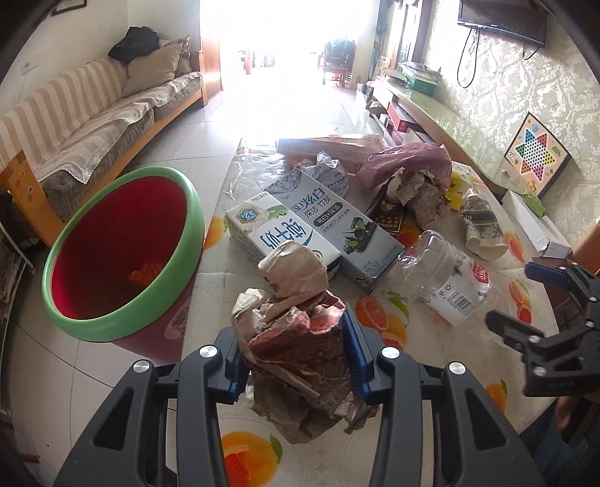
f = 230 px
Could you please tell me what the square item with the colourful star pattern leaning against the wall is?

It is a Chinese checkers board.

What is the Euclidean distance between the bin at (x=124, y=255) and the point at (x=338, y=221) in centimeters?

35.8 cm

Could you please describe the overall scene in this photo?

The photo shows a bright living room with a table covered in discarded packaging, such as cartons, crumpled paper and clear plastic. A gripper in the foreground is holding a crumpled piece of brown paper, and a large open bin stands to the left of the table. A sofa sits along the left wall, and a screen is mounted on the wall to the right.

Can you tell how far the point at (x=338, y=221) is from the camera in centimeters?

20.9 cm

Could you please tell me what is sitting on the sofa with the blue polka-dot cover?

The sofa's cover is actually striped in beige and cream rather than blue with polka dots, and there are cushions and a dark item at its far end.

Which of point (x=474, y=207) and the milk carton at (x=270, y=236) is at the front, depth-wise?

the milk carton at (x=270, y=236)

